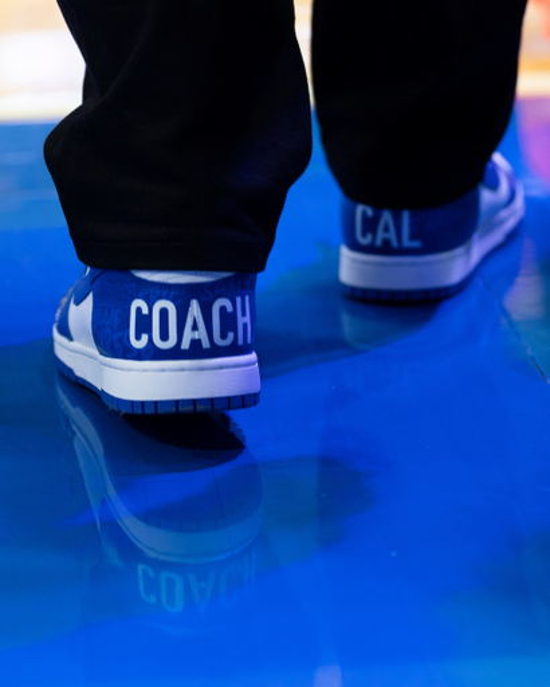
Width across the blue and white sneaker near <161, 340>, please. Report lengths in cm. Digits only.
8.9
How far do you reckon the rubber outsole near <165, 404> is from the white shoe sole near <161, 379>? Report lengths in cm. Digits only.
1.6
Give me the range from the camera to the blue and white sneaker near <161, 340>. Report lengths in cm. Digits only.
84.9
